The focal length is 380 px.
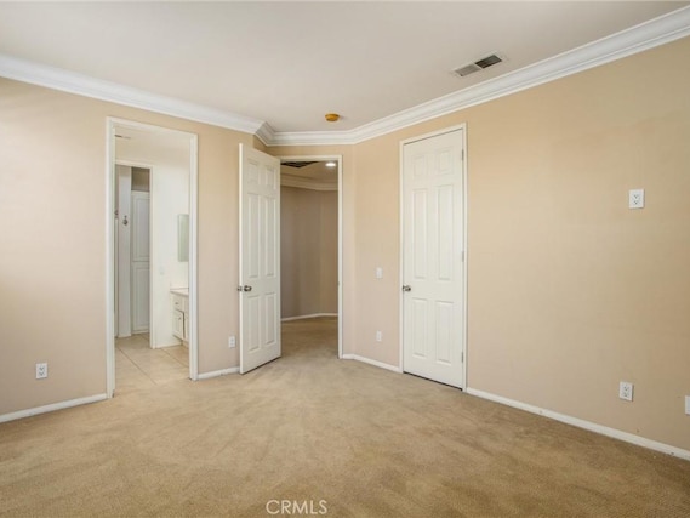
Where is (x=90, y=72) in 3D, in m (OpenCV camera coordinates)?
(-1.92, -1.41, 2.88)

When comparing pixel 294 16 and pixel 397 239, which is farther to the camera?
pixel 397 239

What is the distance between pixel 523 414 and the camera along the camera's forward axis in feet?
9.53

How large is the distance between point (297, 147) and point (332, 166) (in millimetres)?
1682

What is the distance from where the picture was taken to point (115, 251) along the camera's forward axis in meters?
5.30

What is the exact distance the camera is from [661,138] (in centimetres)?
235

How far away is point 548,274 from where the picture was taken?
2.86m

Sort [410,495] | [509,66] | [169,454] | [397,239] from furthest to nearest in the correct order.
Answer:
[397,239]
[509,66]
[169,454]
[410,495]

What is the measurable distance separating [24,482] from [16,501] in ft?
0.58

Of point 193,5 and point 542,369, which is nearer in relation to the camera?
point 193,5

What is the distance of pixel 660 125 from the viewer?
236 cm

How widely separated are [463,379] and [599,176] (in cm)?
193

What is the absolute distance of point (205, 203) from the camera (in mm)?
3742

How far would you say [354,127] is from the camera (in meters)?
4.22

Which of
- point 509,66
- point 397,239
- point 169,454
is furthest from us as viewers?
point 397,239

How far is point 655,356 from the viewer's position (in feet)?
7.83

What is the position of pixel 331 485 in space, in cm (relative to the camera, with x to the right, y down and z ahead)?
(-7, 120, 202)

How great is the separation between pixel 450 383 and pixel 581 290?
1412mm

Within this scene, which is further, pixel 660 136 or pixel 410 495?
pixel 660 136

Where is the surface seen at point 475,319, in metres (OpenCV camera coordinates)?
(1.14, 0.53, 3.31)

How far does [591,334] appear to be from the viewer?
8.70 feet

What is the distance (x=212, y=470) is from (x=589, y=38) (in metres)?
3.52

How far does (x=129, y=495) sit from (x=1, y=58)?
9.78 feet
